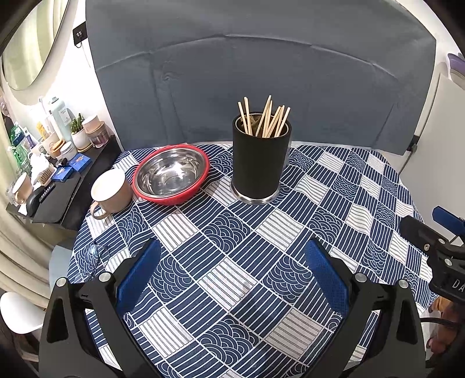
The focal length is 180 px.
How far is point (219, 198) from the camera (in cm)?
39.4
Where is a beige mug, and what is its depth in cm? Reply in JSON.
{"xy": [110, 192], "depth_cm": 32.8}
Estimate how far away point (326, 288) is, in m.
0.08
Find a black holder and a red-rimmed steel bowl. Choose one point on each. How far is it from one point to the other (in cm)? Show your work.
Black holder: pixel (259, 158), depth ~ 30.4 cm
Red-rimmed steel bowl: pixel (171, 174), depth ~ 42.6 cm
Difference in the image plane ~ 19.6 cm
Depth difference = 42.6 - 30.4 = 12.2 cm
Total distance = sqrt(difference in the image plane**2 + depth difference**2) = sqrt(19.6**2 + 12.2**2) = 23.1 cm
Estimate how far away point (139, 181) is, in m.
0.37
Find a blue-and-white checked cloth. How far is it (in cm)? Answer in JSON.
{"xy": [231, 302], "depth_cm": 25.3}
